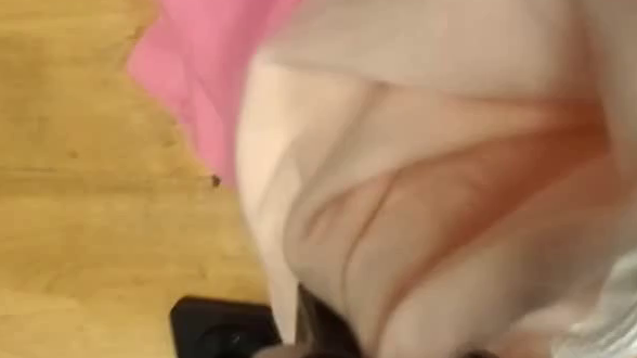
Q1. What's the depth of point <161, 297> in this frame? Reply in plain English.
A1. The distance between the lens and point <161, 297> is 417 millimetres.

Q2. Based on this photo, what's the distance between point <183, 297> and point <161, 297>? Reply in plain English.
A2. Point <183, 297> and point <161, 297> sit about 13 millimetres from each other.

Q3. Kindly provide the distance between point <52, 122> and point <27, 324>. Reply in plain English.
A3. Point <27, 324> lies at a distance from point <52, 122> of about 141 millimetres.

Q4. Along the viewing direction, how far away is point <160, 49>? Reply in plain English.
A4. In this image, the depth of point <160, 49> is roughly 342 millimetres.

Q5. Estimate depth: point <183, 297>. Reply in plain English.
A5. From the lens, point <183, 297> is about 413 millimetres away.

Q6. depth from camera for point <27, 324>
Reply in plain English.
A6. In camera coordinates, point <27, 324> has a depth of 455 millimetres.

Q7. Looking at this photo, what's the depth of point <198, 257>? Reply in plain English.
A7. From the lens, point <198, 257> is about 399 millimetres away.

